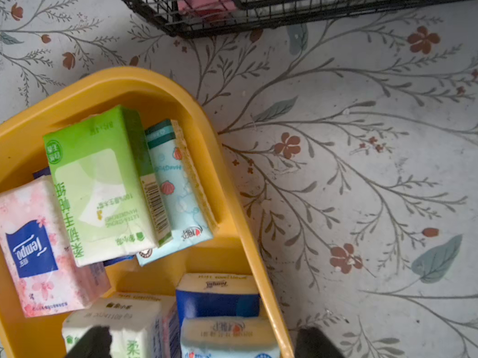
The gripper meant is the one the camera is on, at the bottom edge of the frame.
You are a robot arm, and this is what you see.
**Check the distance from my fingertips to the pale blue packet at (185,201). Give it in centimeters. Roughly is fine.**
10 centimeters

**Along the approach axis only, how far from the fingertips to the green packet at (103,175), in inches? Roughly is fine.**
3 inches

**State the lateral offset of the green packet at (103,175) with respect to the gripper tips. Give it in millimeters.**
Left 57 millimeters

